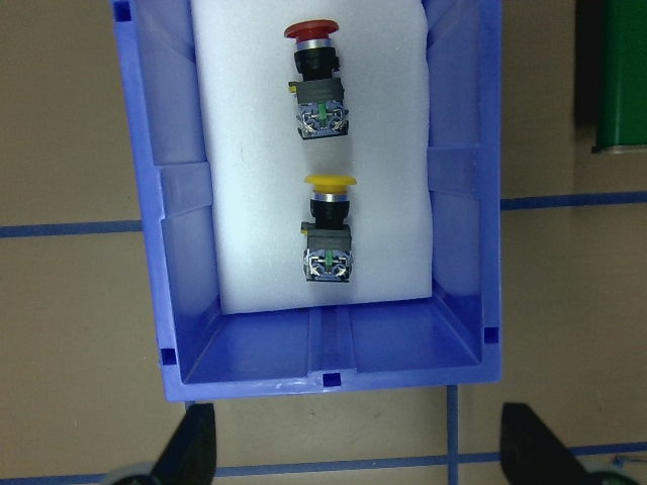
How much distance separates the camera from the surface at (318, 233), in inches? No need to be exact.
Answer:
around 13 in
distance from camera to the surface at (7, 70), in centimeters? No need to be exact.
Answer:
around 37 cm
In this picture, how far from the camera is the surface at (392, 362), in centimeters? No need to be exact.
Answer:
around 29 cm
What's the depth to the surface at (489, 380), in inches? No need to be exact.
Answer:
around 11 in
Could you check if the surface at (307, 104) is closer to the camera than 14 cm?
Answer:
no
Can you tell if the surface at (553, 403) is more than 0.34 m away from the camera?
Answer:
yes
